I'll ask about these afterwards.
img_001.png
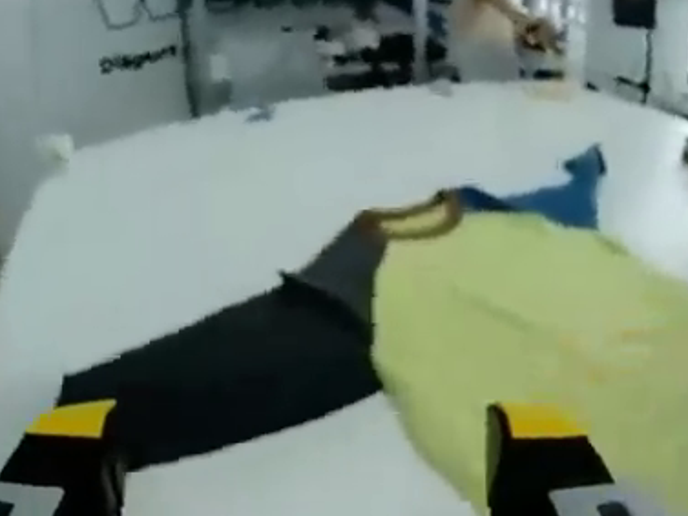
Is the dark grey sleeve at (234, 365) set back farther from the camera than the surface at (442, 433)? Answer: Yes.
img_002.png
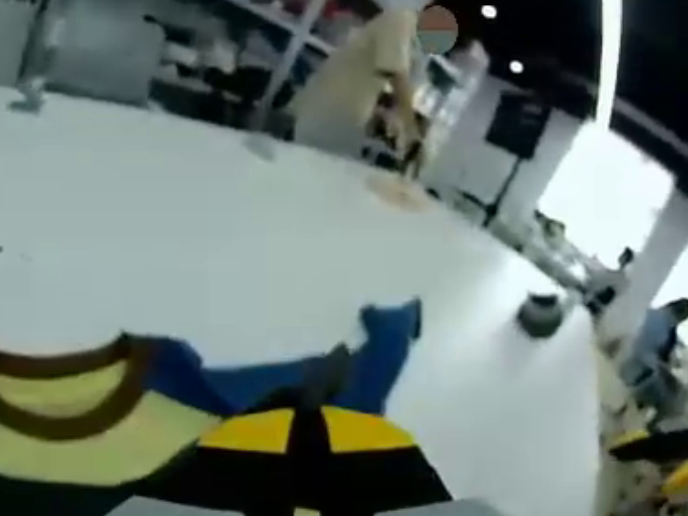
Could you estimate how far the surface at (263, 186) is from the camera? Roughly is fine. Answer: 761 millimeters.
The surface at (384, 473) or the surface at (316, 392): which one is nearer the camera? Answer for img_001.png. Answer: The surface at (384, 473).
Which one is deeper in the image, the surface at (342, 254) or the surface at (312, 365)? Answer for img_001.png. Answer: The surface at (342, 254).
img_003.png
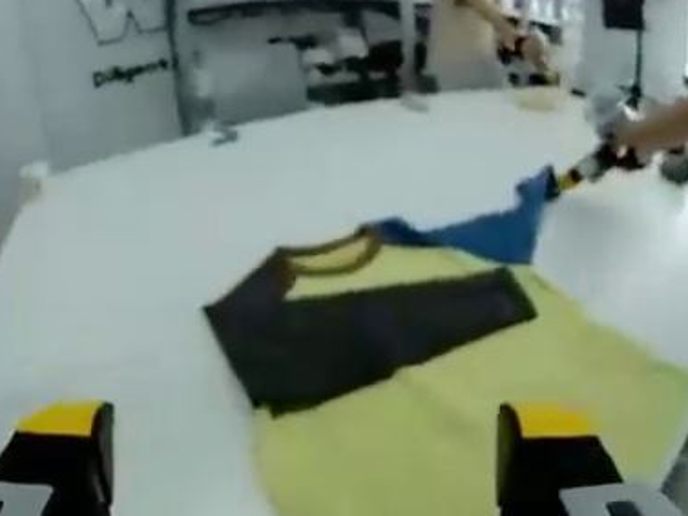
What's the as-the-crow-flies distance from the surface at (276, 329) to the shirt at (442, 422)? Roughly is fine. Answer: 178 millimeters.
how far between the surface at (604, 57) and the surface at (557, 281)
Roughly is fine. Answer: 4917 millimeters.
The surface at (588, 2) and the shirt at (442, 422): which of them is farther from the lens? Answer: The surface at (588, 2).
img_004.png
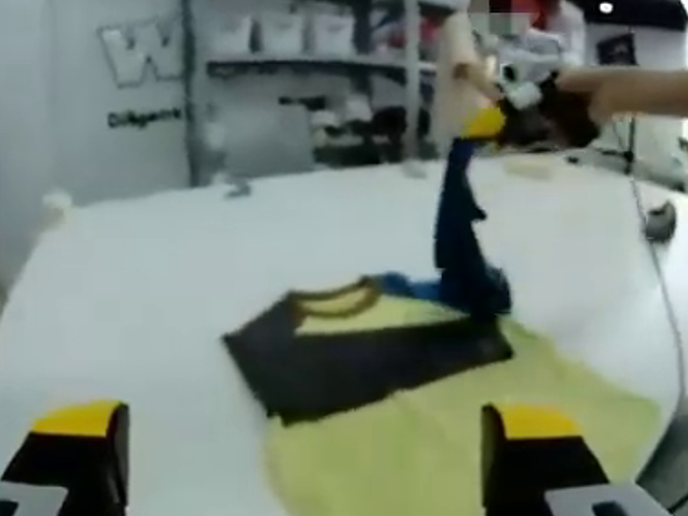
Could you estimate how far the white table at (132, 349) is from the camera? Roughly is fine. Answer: 413 millimeters.
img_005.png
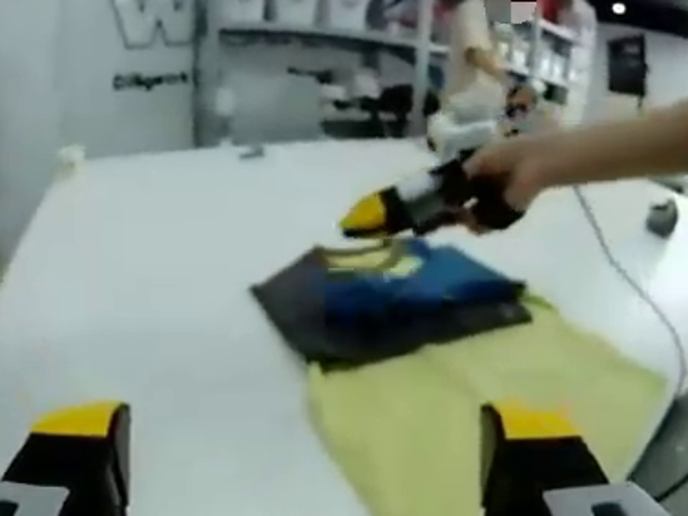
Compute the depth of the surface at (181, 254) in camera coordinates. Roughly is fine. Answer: 514 millimeters.
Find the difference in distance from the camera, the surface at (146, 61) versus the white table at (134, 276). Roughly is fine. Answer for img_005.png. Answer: 1697 millimeters.
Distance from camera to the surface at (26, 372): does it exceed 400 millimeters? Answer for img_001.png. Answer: No.
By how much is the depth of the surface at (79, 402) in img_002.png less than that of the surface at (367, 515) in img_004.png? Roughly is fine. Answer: 55 millimeters.
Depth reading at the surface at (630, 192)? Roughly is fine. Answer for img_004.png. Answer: 1303 millimeters.
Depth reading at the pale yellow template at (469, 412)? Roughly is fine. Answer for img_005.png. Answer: 315 millimeters.
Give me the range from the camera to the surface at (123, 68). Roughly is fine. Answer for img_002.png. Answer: 1311 millimeters.
